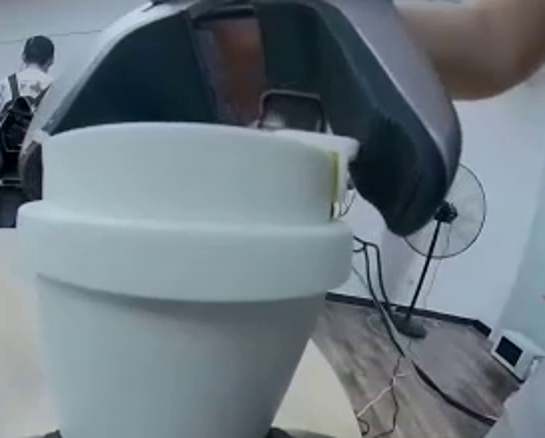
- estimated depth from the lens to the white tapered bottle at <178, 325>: 1.7 inches
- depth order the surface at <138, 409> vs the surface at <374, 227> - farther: The surface at <374, 227>
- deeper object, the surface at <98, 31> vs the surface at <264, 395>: The surface at <98, 31>
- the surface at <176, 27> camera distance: 4.5 inches
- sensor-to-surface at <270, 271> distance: 1.7 inches
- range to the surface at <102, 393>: 1.8 inches
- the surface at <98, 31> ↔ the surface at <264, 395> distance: 127.0 inches
